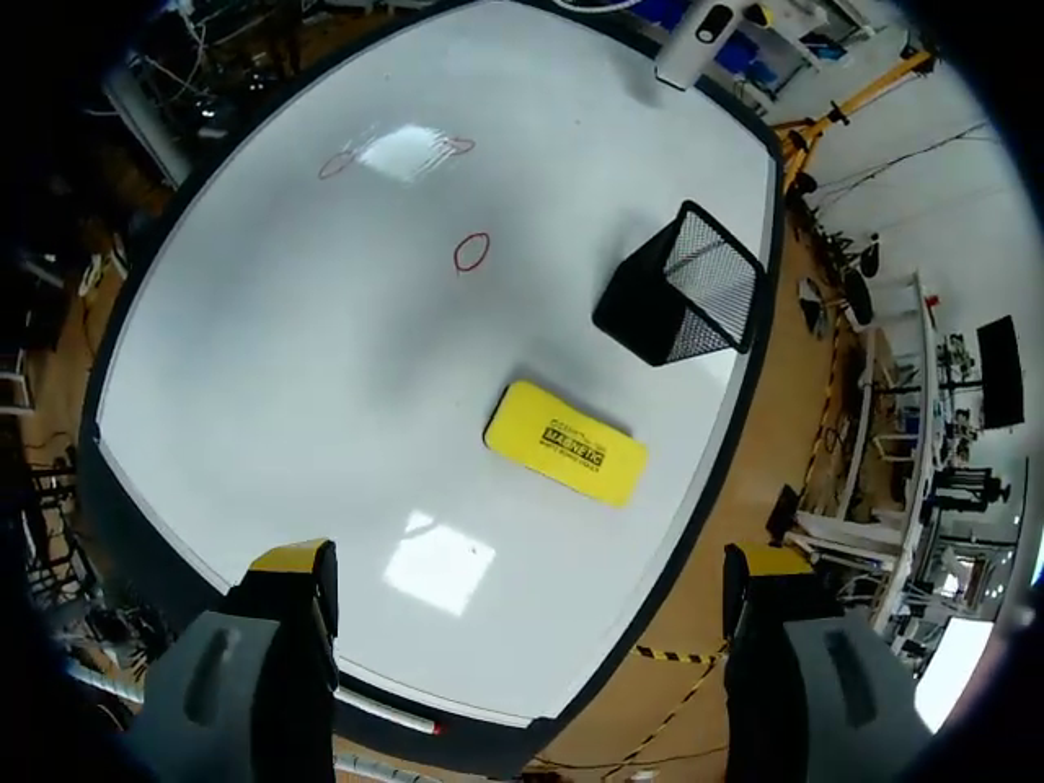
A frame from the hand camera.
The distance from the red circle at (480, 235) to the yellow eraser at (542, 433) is 157 mm.
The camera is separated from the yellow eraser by 219 mm.
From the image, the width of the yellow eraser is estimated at 46 mm.
